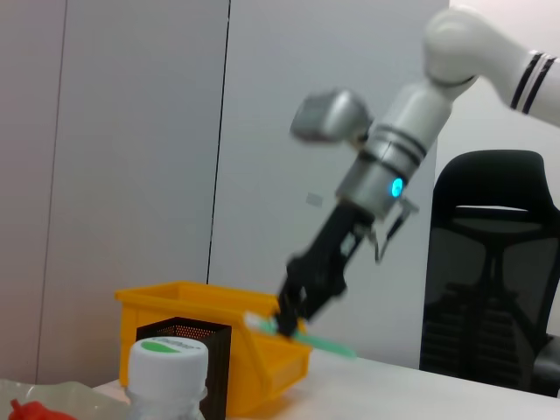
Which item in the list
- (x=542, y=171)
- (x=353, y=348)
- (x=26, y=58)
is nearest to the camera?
(x=26, y=58)

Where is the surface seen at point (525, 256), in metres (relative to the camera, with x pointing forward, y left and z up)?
(1.644, -0.768, -0.137)

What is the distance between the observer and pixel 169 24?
2.743 feet

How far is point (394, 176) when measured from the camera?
53.8 cm

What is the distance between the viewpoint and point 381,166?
1.758 feet

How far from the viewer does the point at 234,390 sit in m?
0.592

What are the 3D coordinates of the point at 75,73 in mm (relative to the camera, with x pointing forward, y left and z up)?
(666, 246, 172)

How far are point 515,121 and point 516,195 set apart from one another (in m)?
0.305

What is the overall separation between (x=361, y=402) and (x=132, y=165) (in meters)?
0.453

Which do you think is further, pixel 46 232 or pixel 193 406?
pixel 46 232

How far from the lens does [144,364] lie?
20.9 cm

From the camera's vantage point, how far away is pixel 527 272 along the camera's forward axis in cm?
162.4

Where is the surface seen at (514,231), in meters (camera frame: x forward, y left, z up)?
(1.689, -0.754, -0.061)

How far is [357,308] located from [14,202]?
56.5cm

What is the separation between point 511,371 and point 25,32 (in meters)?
1.500

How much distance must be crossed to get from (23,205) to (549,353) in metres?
1.173

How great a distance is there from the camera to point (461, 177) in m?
1.767

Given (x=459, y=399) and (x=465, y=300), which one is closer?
(x=459, y=399)

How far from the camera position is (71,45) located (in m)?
0.656

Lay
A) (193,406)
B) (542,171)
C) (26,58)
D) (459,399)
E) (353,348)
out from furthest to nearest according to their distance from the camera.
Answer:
(542,171), (353,348), (459,399), (26,58), (193,406)

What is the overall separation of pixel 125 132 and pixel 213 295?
0.262m

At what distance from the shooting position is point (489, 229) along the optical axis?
67.84 inches

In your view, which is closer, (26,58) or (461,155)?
(26,58)
